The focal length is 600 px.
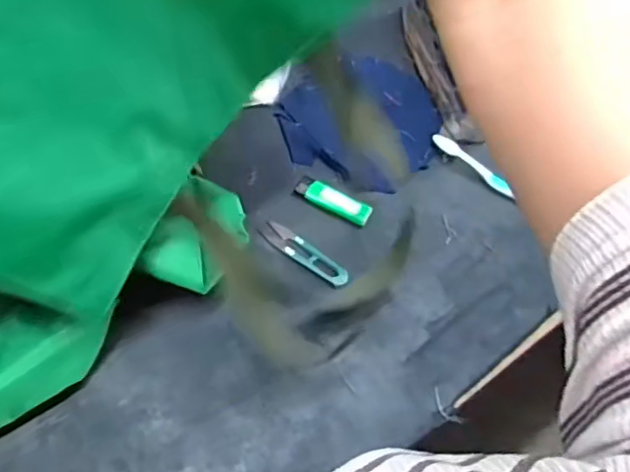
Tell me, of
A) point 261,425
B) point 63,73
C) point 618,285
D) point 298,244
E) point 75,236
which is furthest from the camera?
point 298,244

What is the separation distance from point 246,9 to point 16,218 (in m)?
0.219

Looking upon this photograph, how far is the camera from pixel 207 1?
1.297 feet

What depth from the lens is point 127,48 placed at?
15.72 inches

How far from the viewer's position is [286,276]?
0.590 meters

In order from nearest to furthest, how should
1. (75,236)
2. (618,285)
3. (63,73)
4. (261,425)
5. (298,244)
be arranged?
(618,285)
(63,73)
(75,236)
(261,425)
(298,244)

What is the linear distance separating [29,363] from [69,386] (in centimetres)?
4.7

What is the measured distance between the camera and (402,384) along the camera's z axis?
0.551 metres

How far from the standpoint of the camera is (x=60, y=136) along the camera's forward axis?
1.336ft

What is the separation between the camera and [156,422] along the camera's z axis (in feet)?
1.680

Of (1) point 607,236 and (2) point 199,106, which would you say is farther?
(2) point 199,106

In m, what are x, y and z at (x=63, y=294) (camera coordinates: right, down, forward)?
(-0.195, 0.045, 0.447)

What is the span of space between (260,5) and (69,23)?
12.7 centimetres

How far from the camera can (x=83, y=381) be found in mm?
519

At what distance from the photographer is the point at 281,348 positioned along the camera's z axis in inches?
21.74

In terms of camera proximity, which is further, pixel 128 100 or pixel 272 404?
pixel 272 404

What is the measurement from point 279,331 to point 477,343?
0.184m

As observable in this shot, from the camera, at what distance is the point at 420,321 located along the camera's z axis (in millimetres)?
584

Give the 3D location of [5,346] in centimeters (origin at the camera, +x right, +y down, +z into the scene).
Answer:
(-26.5, 9.5, 48.9)

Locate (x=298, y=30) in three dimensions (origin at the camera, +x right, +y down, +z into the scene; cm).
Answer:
(-1.2, -14.2, 41.7)

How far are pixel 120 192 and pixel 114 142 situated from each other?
0.041m

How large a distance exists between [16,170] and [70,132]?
0.046 metres

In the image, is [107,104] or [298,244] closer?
[107,104]
